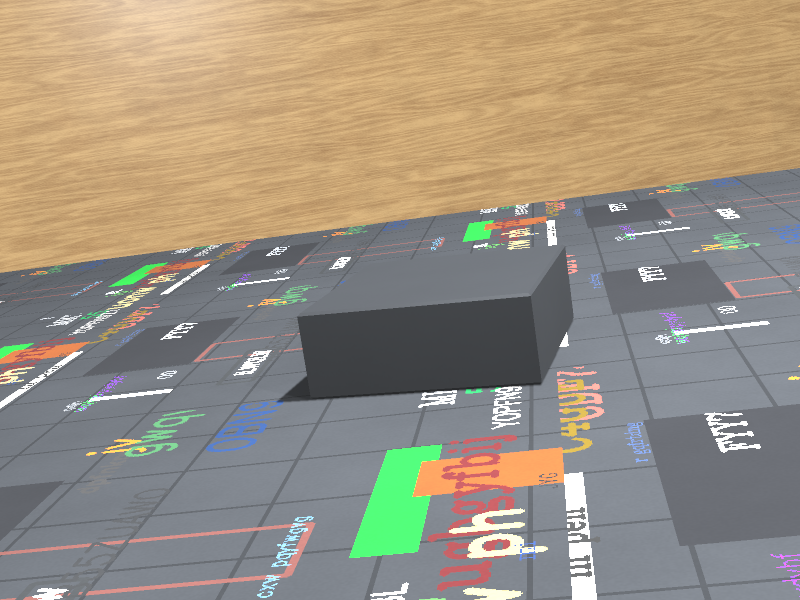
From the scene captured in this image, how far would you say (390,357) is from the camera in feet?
1.08

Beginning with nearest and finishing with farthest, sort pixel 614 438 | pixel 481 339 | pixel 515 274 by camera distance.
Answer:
pixel 614 438, pixel 481 339, pixel 515 274

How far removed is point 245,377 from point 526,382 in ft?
0.33

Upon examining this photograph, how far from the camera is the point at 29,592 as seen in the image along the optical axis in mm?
232

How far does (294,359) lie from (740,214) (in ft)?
0.82

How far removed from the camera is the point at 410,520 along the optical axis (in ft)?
0.79

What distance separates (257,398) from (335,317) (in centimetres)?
3.9

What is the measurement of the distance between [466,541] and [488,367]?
10.2 centimetres

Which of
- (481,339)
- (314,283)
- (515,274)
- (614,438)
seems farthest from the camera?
(314,283)

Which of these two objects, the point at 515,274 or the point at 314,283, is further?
the point at 314,283

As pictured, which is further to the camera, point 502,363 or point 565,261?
point 565,261

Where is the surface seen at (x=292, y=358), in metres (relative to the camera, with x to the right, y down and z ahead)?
(-0.036, 0.019, 0.393)

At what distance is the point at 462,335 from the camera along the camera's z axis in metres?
0.32

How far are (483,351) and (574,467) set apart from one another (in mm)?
72

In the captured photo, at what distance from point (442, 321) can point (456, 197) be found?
2362mm

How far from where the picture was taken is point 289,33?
8.282ft

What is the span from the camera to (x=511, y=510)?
0.776 feet

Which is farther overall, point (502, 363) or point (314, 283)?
point (314, 283)

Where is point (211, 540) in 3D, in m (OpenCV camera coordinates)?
(-0.039, 0.050, 0.244)

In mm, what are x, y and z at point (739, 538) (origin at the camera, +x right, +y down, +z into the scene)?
(60, 42, 209)

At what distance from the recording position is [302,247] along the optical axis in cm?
64.5

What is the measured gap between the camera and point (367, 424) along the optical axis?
0.31 metres

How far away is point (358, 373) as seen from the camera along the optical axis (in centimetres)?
33.3
